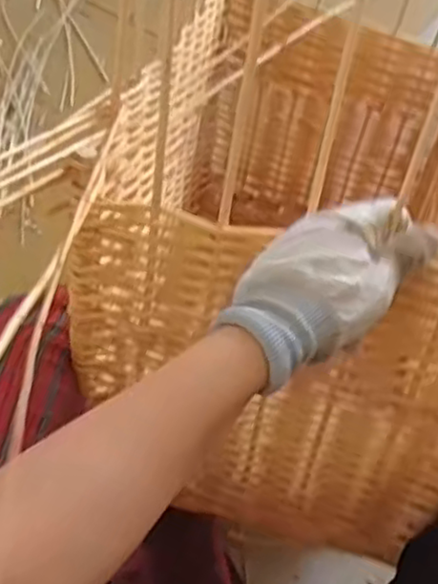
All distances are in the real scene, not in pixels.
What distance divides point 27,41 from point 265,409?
903 mm

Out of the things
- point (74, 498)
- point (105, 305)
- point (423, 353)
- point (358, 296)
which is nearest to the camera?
point (74, 498)

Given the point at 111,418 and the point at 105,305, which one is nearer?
the point at 111,418

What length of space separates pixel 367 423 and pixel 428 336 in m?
0.12

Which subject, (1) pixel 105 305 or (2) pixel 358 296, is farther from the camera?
(1) pixel 105 305

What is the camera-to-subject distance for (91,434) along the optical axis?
35.5 cm

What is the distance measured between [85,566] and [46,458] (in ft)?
0.19

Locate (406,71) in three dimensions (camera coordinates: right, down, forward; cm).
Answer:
(23.5, -27.4, 88.5)

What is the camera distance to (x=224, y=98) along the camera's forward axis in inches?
38.61

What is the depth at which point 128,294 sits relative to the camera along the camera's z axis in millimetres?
525

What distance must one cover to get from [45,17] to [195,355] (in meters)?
1.04

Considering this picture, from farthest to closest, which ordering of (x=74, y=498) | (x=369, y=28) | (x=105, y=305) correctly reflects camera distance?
(x=369, y=28) > (x=105, y=305) > (x=74, y=498)

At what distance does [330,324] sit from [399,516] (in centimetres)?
29.3

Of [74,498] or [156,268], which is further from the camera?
[156,268]

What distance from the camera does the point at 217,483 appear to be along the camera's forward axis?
0.65m

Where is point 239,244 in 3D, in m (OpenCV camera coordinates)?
(0.013, -0.031, 0.465)

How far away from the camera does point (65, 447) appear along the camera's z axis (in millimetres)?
352

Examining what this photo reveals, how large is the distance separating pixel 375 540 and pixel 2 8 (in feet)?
3.54

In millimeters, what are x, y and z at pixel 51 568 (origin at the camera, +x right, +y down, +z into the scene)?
(-82, 135, 323)

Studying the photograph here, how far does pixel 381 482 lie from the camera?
0.57 meters

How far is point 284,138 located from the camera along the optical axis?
98.6cm

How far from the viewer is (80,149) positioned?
47.3cm

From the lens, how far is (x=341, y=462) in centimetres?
58.6
